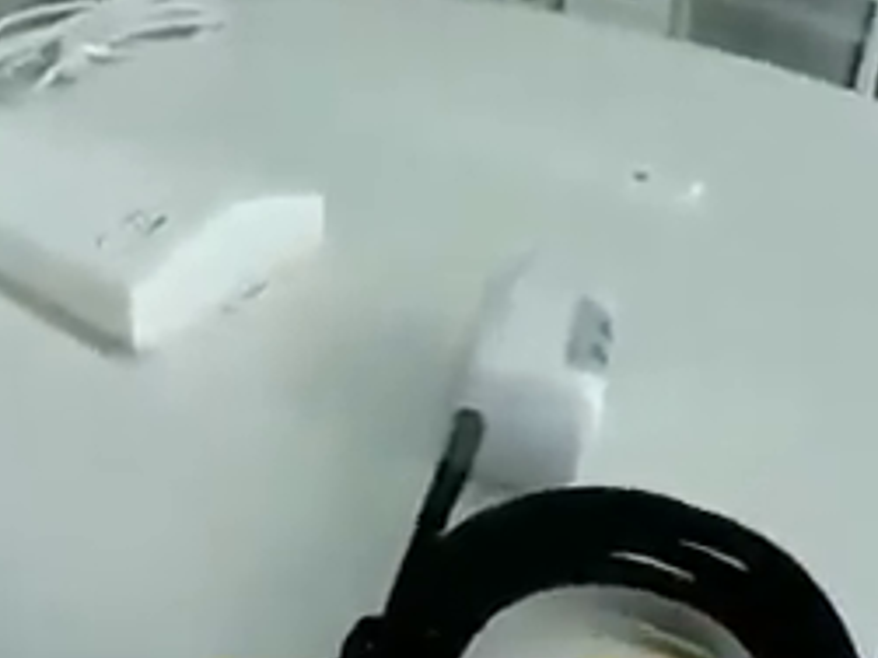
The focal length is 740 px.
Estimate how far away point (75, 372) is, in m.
0.22
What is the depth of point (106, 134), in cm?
40.0
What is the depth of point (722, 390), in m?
0.24
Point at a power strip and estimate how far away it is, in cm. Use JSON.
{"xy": [106, 236], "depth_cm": 22.7}
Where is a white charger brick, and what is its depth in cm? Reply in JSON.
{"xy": [536, 372], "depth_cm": 16.7}
